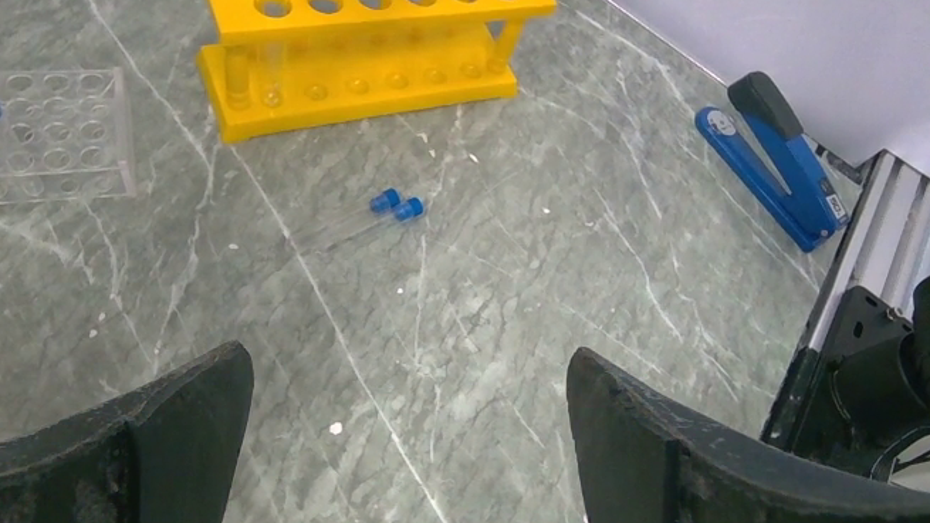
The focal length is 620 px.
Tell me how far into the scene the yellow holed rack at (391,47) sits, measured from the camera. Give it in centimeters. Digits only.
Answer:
46.1
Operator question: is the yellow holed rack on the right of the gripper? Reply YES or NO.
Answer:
NO
